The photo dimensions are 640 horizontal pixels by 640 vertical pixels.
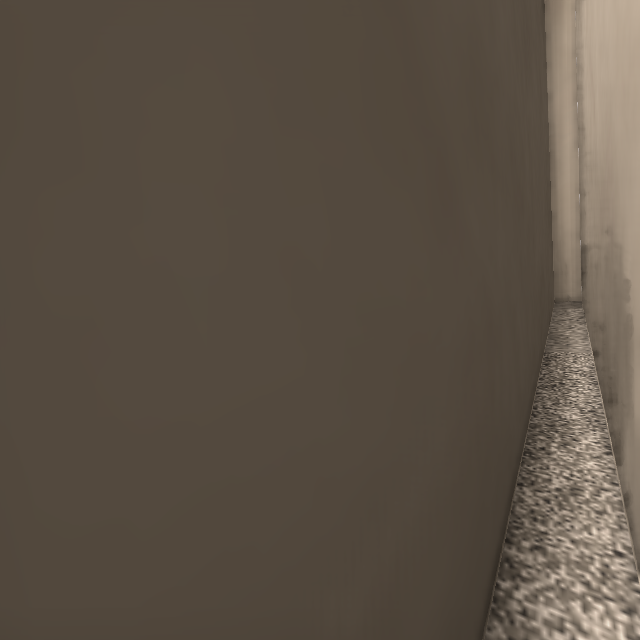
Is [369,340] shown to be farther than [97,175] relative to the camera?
Yes

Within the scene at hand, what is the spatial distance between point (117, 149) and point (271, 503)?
0.363 feet

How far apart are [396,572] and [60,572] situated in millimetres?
180

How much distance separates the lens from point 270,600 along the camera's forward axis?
0.111 metres

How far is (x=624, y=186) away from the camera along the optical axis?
42.6 centimetres

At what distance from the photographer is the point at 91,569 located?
7.0 cm

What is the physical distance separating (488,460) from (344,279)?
0.360 metres

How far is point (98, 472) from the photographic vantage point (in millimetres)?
71

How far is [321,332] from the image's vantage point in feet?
0.448

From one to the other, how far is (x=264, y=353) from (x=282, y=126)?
0.267ft

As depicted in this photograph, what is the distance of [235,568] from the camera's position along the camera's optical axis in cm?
10.0

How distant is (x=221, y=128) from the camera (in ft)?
0.325

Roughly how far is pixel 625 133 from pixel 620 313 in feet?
0.794

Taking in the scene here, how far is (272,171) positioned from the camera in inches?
4.56

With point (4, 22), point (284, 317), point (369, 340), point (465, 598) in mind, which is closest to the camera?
point (4, 22)

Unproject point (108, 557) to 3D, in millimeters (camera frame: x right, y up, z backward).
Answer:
(-46, -52, -73)

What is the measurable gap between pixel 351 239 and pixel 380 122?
0.078 meters

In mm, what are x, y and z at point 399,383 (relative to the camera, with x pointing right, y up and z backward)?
(47, -37, -197)

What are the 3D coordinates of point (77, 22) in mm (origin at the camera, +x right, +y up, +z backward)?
(-51, 62, -70)

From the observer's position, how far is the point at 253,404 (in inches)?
4.20

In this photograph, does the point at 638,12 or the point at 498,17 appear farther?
the point at 498,17

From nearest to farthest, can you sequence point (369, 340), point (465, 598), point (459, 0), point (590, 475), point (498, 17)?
point (369, 340)
point (465, 598)
point (459, 0)
point (498, 17)
point (590, 475)

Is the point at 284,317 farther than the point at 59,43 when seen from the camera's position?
Yes
